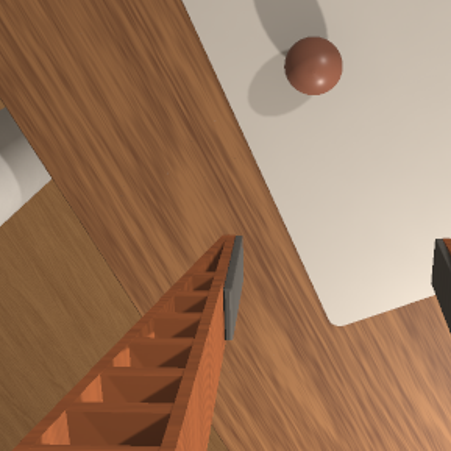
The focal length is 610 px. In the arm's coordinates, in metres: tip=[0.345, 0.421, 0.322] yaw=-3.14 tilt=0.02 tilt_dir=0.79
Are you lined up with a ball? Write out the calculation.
Ball: pixel (312, 66)
Spot straight below the gripper: (319, 52)
Gap right in the picture ≈ -0.004 m
Gap up in the picture ≈ -0.009 m
Picture right, in the arm's axes = (cos(yaw), sin(yaw)) = (cos(-3.14), sin(-3.14)) = (-1.000, -0.002)
Picture up, in the arm's axes = (-sin(yaw), cos(yaw)) = (0.002, -1.000)
Move = gap right × picture right + gap up × picture up = -0.004 × (-1.000, -0.002) + (-0.009) × (0.002, -1.000) = (0.004, 0.009) m
Target = tip + move = (0.345, 0.421) + (0.004, 0.009) = (0.349, 0.430) m
Length of the move = √(0.004² + 0.009²) = 0.010 m
Lined up (within 0.02 m)? 0.010 < 0.02, so yes
